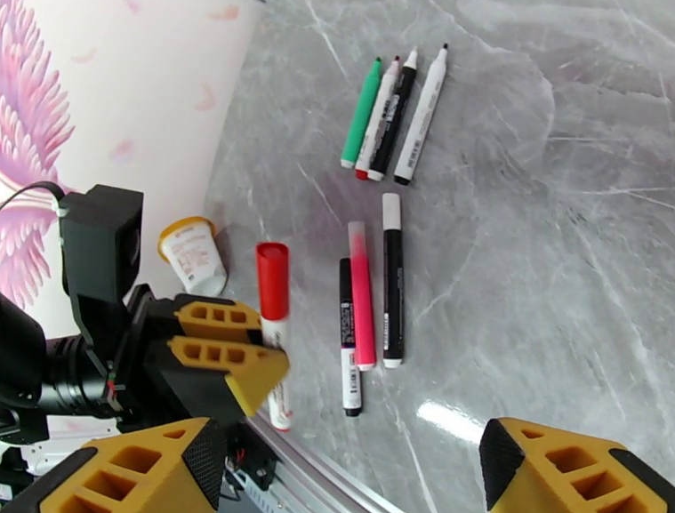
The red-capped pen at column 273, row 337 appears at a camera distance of 7.7 in.
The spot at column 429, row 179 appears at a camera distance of 11.9 in.
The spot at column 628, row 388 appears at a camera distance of 6.6 in.
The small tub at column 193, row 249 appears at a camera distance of 20.4 in.
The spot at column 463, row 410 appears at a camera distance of 10.0 in.
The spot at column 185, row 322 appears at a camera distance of 7.8 in.
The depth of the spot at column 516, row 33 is 9.6 in.
